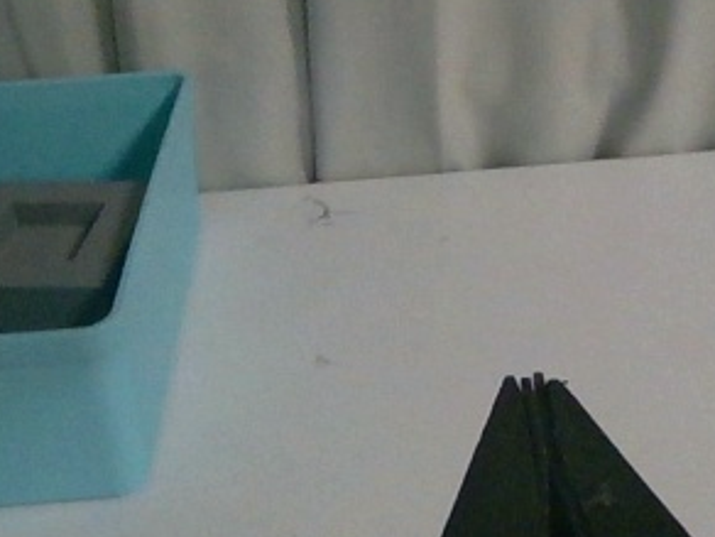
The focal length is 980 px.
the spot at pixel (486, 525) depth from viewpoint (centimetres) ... 8
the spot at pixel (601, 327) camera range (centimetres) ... 54
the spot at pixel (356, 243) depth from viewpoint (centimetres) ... 61
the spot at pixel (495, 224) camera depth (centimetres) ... 62
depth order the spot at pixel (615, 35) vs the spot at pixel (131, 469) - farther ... spot at pixel (615, 35)
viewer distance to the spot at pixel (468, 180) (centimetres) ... 67
